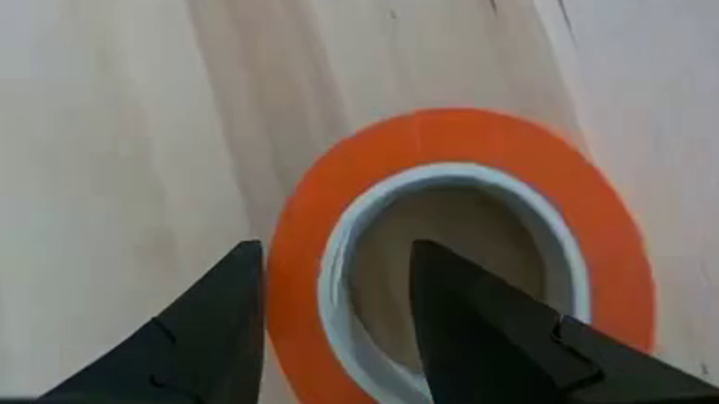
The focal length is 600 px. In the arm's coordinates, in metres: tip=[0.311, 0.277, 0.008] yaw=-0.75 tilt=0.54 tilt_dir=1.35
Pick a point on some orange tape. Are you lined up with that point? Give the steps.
Orange tape: at (434, 136)
Going straight down, the gripper lands at: (352, 276)
Gap right in the image ≈ 0.015 m
Gap up in the image ≈ 0.025 m
Image right, in the arm's axes = (cos(yaw), sin(yaw)) = (cos(-0.75), sin(-0.75)) = (0.732, -0.682)
Image up, in the arm's axes = (-sin(yaw), cos(yaw)) = (0.682, 0.732)
Move = gap right · image right + gap up · image up = 0.015 · (0.732, -0.682) + 0.025 · (0.682, 0.732) = (0.028, 0.008) m
New position = tip + move = (0.311, 0.277) + (0.028, 0.008) = (0.339, 0.285) m
Distance to move = √(0.028² + 0.008²) = 0.029 m
Lined up (within 0.02 m)? 0.029 ≥ 0.02, so no
